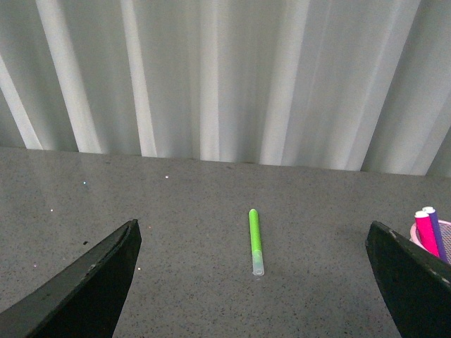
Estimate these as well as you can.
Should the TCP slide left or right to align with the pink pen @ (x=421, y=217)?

right

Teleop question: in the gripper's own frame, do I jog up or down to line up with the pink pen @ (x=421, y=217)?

down

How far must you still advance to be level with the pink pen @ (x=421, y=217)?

around 18.6 cm

